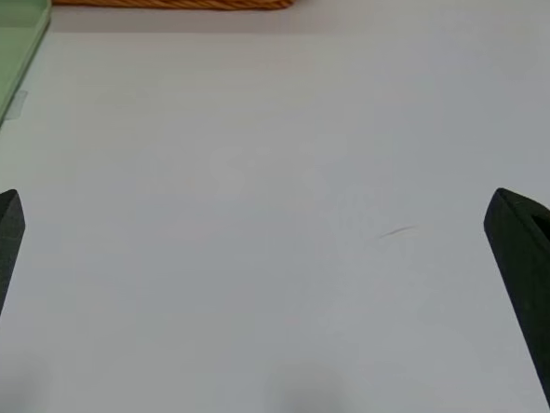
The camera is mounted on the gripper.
In this image, the depth of point (x=93, y=292) is roughly 0.23 m.
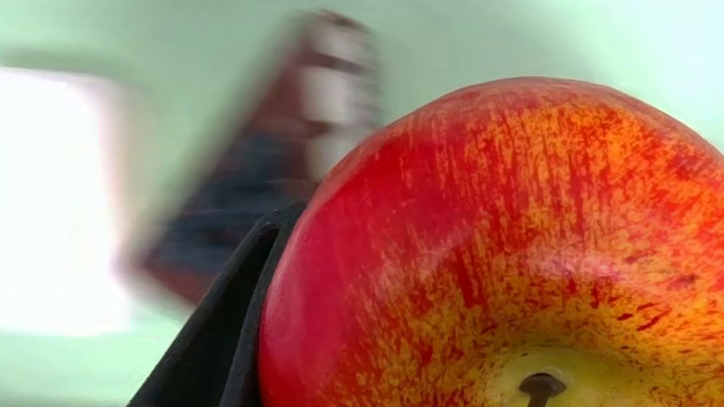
In this image, the depth of point (x=365, y=190) is roughly 0.07 m.
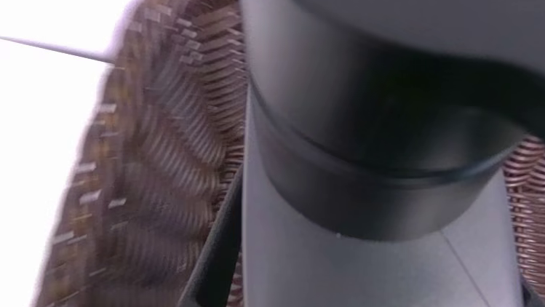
In this image, the depth of point (x=202, y=44) is roughly 0.20 m.
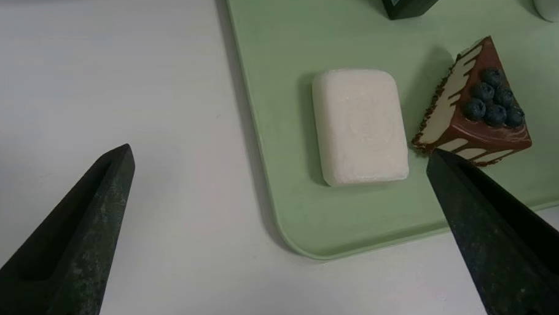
In this image, the depth of point (x=432, y=308) is roughly 0.30 m.
